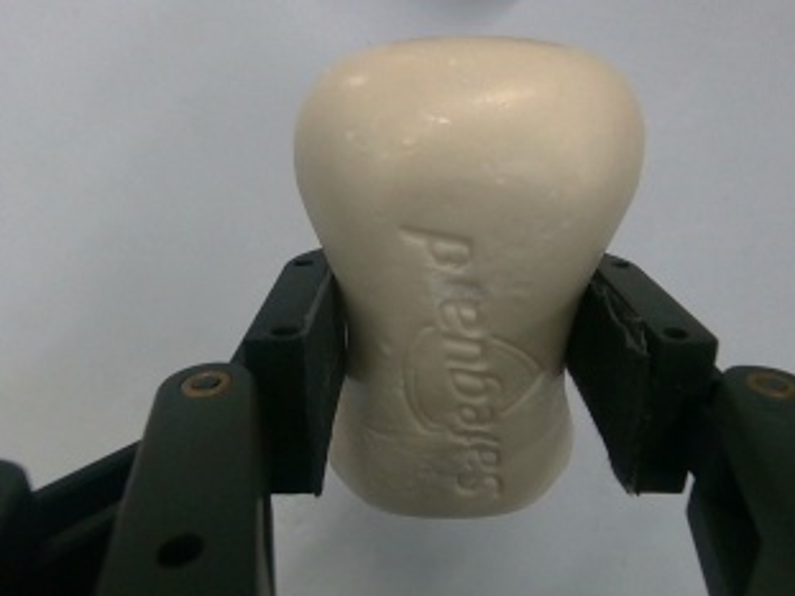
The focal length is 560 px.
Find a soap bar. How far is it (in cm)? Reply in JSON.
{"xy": [469, 139], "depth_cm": 7.8}
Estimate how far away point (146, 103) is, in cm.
19.7
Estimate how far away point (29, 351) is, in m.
0.183
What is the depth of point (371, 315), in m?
0.093
